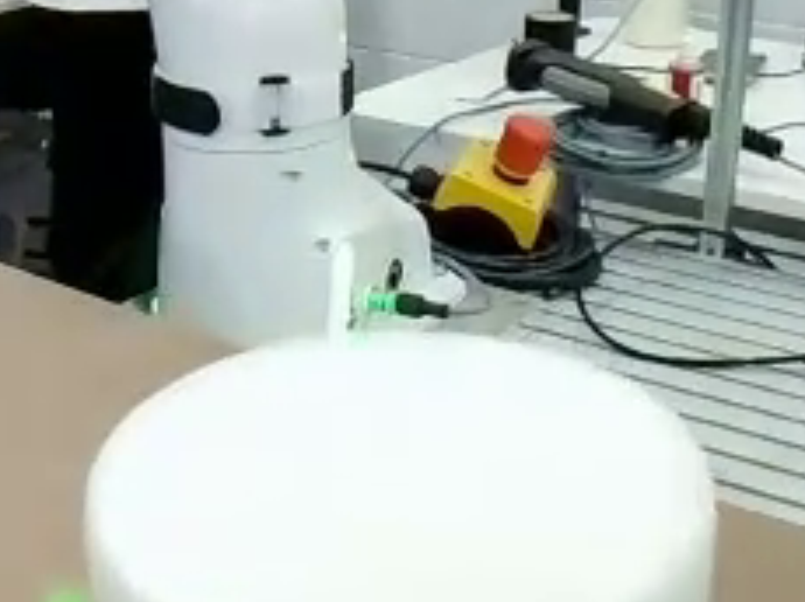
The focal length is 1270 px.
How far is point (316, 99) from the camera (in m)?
0.690
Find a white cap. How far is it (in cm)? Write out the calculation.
Pixel: (404, 565)
Opposite edges: (92, 568), (708, 568)
Size in pixels = 708 - 92 = 616 px
Real size: about 4.6 cm
Depth = focal length * real size / size in pixels = 1270 * 4.6 / 616 = 9.5 cm
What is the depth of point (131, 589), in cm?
8.7
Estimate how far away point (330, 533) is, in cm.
9.1
